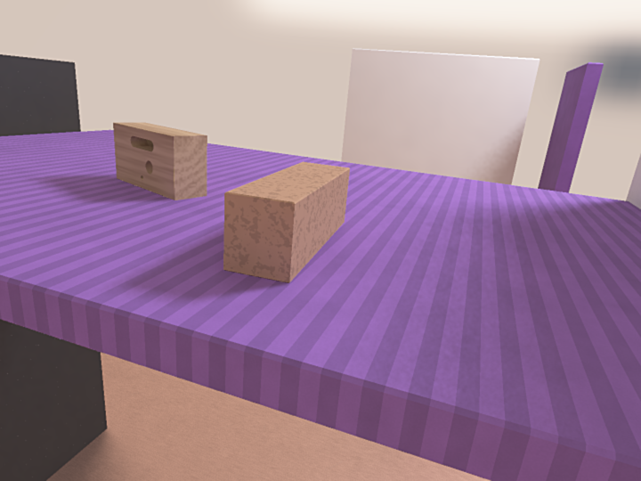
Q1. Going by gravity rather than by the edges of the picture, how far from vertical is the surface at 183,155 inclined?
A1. approx. 0°

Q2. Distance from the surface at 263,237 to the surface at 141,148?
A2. approx. 26 cm

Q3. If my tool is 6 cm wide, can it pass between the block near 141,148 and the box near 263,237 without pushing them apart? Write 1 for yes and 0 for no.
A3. 1

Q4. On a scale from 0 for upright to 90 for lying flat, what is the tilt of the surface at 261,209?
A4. approx. 0°

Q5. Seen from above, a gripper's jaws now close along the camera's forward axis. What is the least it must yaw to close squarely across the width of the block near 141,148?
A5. approx. 40°

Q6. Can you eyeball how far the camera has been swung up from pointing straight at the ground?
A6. approx. 71°

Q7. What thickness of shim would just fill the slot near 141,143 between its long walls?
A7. approx. 1 cm

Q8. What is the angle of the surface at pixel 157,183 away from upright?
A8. approx. 0°

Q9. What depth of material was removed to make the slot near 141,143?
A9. approx. 2 cm

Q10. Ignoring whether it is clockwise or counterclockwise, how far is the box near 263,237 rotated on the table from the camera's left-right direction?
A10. approx. 74°

